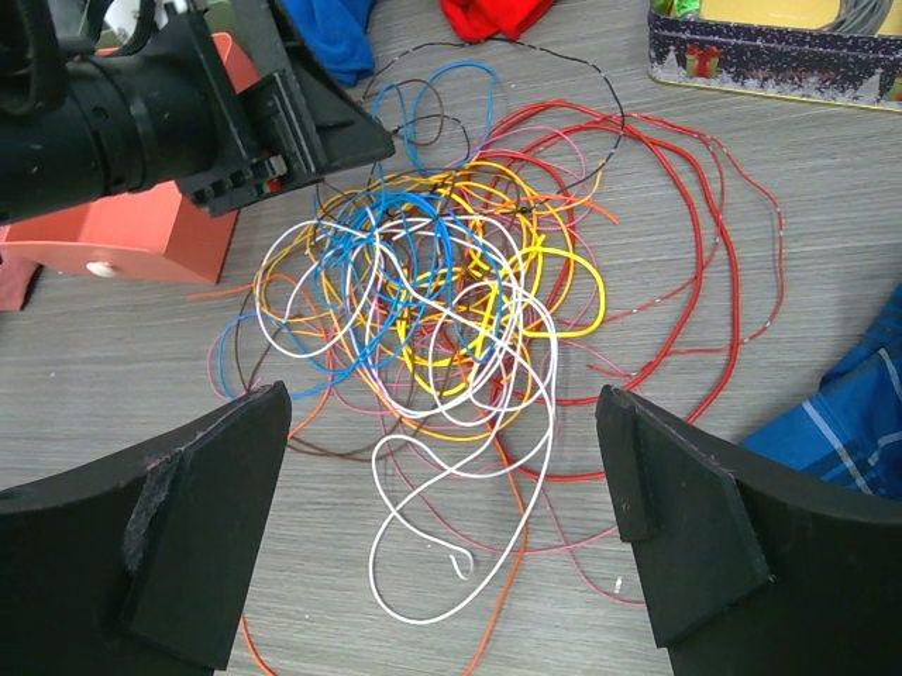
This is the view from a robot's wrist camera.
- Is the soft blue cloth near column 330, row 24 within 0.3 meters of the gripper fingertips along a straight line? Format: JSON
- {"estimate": false}
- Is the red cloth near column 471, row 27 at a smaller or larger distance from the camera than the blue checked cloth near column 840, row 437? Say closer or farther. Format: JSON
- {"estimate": "farther"}
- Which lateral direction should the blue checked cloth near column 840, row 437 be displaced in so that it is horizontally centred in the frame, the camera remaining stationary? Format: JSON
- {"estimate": "left"}
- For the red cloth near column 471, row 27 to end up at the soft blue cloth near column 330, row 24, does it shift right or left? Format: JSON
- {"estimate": "left"}
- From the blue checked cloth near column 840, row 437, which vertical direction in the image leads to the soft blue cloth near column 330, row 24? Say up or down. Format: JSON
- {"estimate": "up"}
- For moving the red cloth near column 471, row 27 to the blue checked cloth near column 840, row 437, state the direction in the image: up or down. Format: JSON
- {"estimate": "down"}
